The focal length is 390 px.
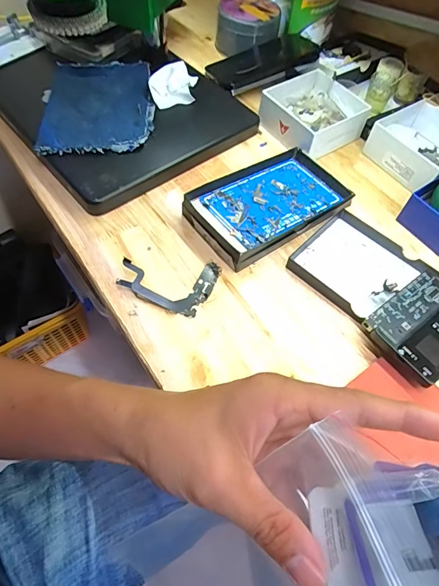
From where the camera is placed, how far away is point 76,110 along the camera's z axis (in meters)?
0.460

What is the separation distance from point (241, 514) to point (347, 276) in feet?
0.957

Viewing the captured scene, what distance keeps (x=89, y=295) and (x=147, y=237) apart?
0.488 metres

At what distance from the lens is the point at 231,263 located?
39.5cm

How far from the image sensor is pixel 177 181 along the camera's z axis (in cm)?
46.7

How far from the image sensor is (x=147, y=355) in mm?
349

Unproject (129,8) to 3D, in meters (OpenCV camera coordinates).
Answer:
(-0.109, -0.343, 0.469)

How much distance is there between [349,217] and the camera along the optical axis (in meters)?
0.436

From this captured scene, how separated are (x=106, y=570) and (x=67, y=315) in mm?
628

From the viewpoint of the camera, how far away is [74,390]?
23.5 centimetres

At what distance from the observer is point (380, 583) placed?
0.519ft

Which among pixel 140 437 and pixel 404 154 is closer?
pixel 140 437

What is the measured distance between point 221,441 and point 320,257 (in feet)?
0.908

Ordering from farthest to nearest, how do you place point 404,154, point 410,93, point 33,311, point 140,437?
point 33,311, point 410,93, point 404,154, point 140,437

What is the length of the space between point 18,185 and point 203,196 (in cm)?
62.4

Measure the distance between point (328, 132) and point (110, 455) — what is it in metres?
0.418

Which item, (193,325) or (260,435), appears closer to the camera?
(260,435)

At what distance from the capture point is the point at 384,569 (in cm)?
15.8

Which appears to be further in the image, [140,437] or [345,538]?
[140,437]

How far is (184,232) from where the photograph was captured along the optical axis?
42.3 cm

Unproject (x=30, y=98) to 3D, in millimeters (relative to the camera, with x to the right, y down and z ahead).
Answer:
(-247, -253, 507)

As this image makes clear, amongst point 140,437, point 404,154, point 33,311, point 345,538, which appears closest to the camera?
point 345,538

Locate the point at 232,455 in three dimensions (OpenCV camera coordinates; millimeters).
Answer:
(6, 77, 184)
